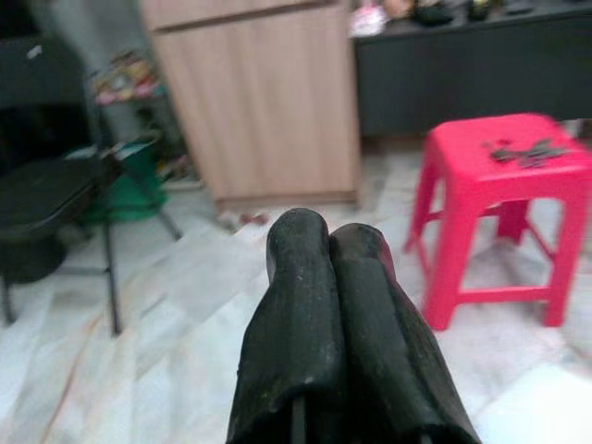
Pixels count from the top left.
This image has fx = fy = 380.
The distance between the lens and the point at (342,85) is 110 cm.
In this image, the depth of the point at (65,417) is roughly 92 cm.
A string stretched from the point at (582,298) to the point at (179,383) would measure 106 cm.
In camera coordinates, the point at (179,383) has a depth of 93 cm.
The distance from the point at (305,224) to the point at (177,333) is 108 cm.
The distance from the camera to the point at (582,298) comes out to 95 cm.
